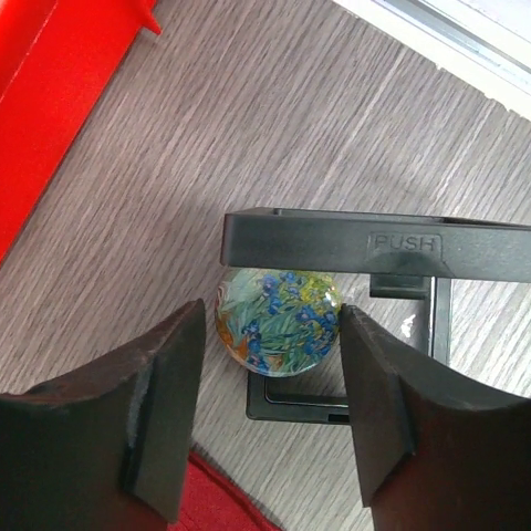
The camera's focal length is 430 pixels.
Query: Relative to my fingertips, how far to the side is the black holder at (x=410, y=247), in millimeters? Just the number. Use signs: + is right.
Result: 28
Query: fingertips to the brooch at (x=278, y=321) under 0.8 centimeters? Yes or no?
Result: no
